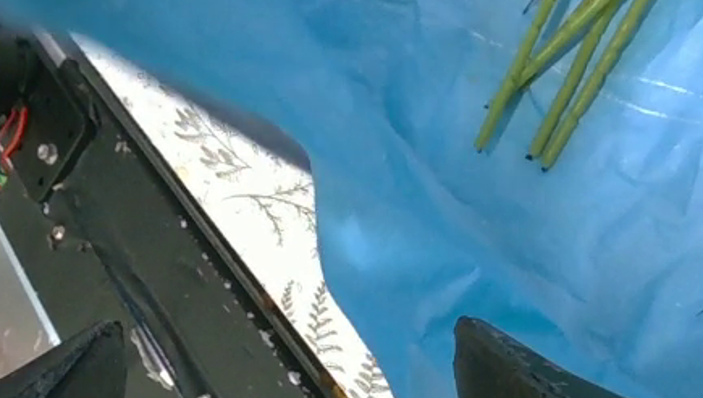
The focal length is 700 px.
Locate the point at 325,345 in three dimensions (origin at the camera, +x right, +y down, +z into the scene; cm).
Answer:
(-1.3, 6.9, 32.5)

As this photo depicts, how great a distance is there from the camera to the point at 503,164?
0.296 m

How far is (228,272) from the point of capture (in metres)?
0.364

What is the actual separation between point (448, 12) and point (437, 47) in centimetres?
1.7

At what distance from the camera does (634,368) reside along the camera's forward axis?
251 millimetres

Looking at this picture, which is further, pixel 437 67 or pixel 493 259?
pixel 437 67

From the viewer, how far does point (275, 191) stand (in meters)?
0.357

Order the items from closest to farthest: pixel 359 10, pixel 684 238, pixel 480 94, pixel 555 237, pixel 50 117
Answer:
pixel 684 238 < pixel 555 237 < pixel 480 94 < pixel 359 10 < pixel 50 117

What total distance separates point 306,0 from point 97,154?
7.06 inches

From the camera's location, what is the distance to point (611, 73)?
0.921 feet

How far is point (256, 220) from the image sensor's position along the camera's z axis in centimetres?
36.0

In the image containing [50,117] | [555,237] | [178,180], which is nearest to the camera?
[555,237]

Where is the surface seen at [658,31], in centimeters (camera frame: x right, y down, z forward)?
(11.4, -6.2, 27.5)

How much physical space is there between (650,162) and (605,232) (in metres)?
0.030

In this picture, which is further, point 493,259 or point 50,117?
point 50,117

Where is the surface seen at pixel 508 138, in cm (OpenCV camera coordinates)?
(6.4, -2.5, 29.7)

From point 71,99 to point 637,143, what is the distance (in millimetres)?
345

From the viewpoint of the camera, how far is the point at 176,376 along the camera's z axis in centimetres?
36.8

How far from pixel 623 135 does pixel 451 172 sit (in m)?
0.069

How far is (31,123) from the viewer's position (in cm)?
47.0

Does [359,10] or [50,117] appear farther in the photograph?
[50,117]

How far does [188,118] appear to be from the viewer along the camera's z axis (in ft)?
1.313

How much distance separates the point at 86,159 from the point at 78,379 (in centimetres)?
36.0
